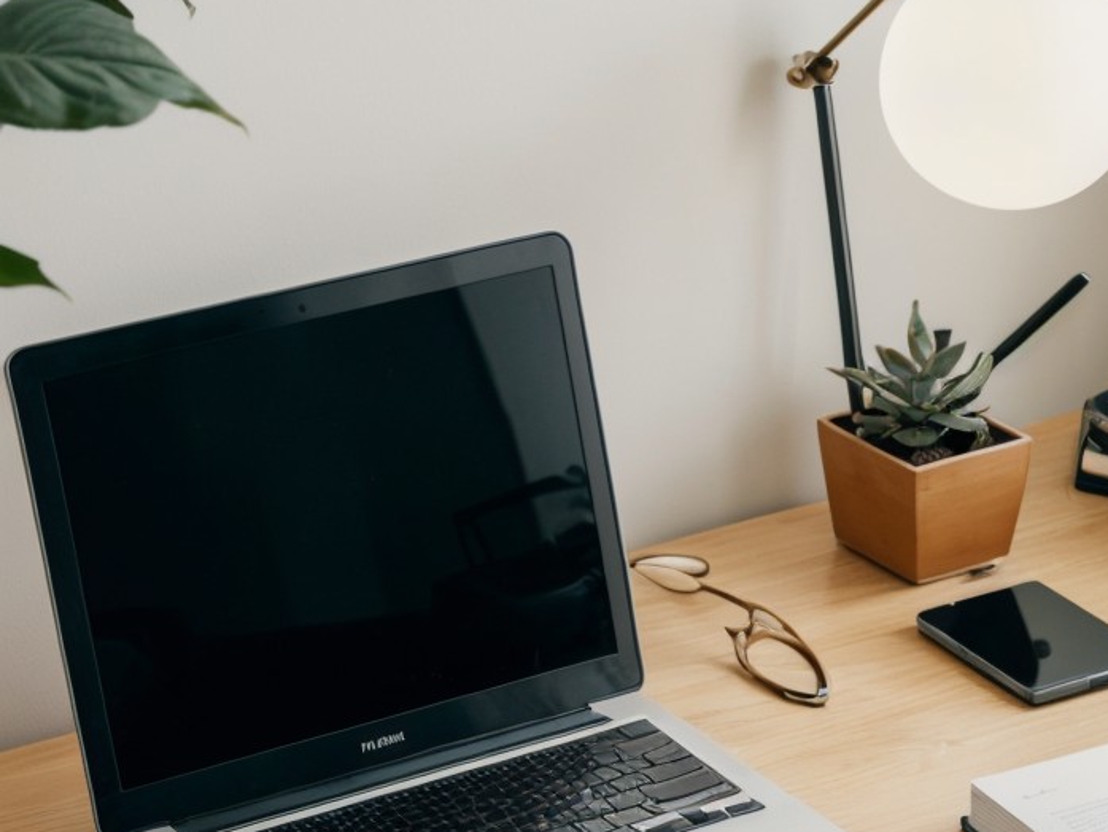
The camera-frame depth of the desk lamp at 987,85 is 1.61 meters.
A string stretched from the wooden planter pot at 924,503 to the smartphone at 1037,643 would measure 0.11 meters.
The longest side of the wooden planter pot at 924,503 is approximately 0.11 meters.
